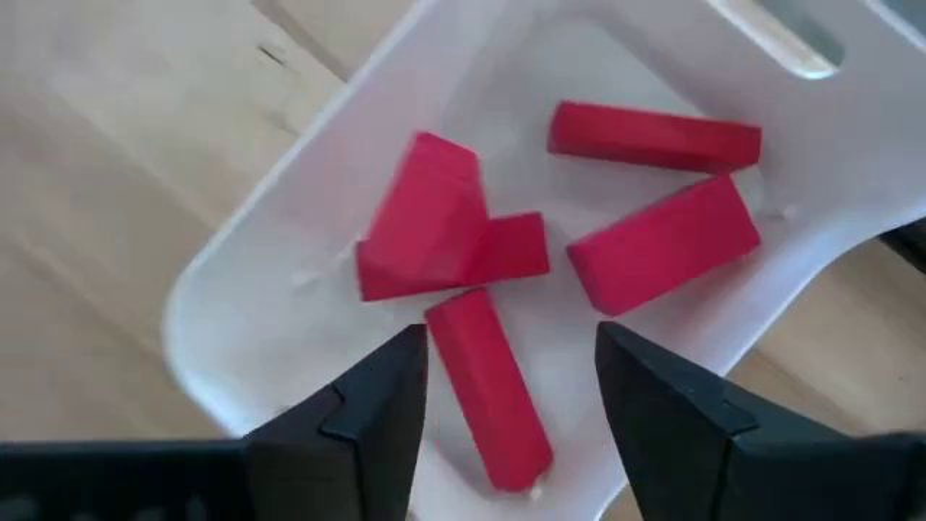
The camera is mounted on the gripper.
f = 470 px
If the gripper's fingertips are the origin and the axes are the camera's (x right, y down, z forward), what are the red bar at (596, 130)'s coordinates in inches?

1.4, -2.7, 2.6

